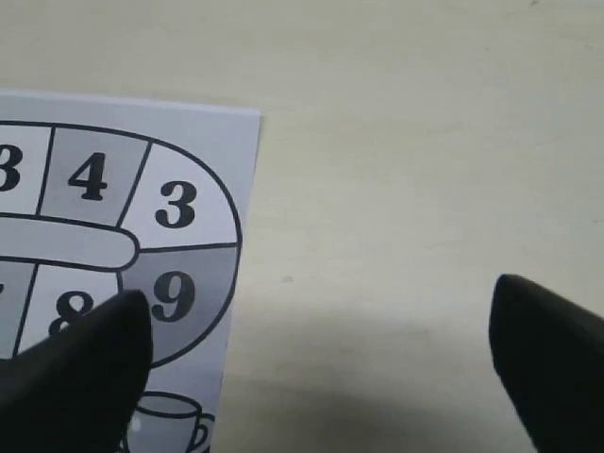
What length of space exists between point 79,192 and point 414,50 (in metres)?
0.178

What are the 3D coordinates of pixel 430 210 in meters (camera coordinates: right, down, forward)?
(0.059, 0.001, 0.213)

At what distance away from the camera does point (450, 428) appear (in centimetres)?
19.2

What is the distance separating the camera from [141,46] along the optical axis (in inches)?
9.59

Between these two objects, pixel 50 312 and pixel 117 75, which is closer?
pixel 50 312

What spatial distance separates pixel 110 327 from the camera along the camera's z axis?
0.325ft

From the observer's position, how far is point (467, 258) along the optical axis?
207 mm

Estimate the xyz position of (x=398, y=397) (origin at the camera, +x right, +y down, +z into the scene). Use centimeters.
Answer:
(4.1, 7.9, 19.6)

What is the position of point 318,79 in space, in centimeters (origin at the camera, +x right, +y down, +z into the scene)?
(0.9, -6.4, 23.2)

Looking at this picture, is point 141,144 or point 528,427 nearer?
point 528,427

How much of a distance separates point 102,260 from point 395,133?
0.494 ft

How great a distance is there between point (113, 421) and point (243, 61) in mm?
182

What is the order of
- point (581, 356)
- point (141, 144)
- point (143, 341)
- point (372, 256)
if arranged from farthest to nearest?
point (141, 144) → point (372, 256) → point (143, 341) → point (581, 356)

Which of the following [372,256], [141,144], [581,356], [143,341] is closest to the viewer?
[581,356]

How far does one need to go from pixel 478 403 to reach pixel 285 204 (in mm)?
118

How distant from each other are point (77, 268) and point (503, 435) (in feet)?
0.652

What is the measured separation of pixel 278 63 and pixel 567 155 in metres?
0.143

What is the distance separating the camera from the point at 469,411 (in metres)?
0.193

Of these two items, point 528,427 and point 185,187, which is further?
point 185,187

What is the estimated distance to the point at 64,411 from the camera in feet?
0.270

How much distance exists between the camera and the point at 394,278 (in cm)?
20.7

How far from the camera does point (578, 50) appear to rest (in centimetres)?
22.5

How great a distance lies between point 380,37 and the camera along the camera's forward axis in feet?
0.770
